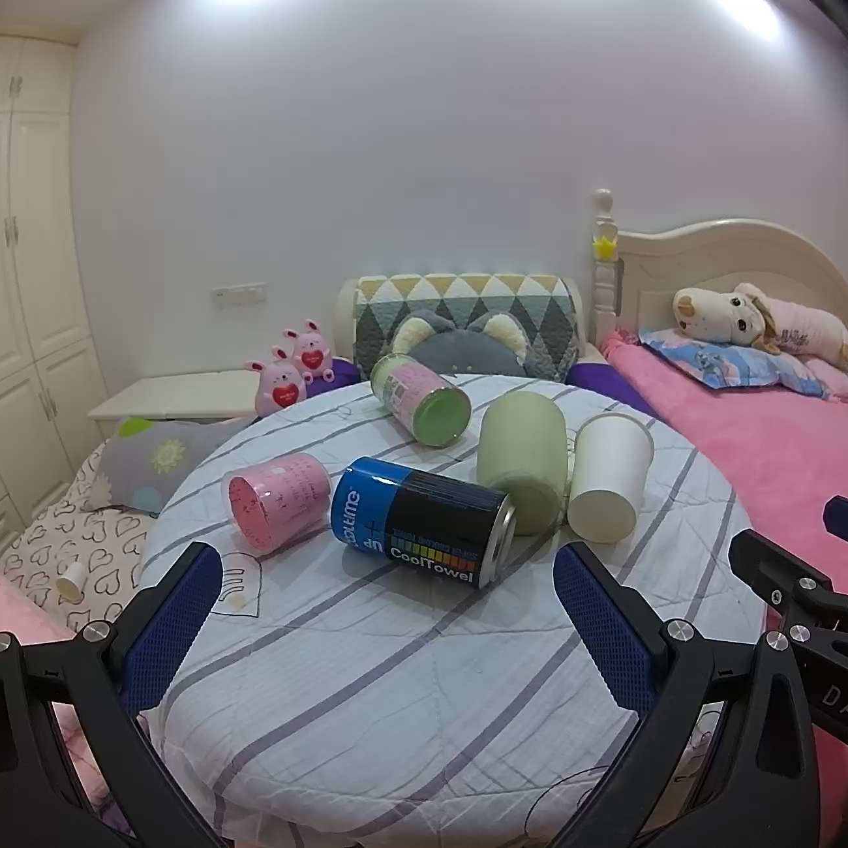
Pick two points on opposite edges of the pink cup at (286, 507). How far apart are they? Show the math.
Actual size ≈ 5.8 cm
Edge pixels: (261, 463), (301, 534)
Size in the image = √((301 - 261)² + (534 - 463)²) = 81 px
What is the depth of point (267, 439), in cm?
44.1
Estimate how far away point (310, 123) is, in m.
1.038
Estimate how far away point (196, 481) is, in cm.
37.3
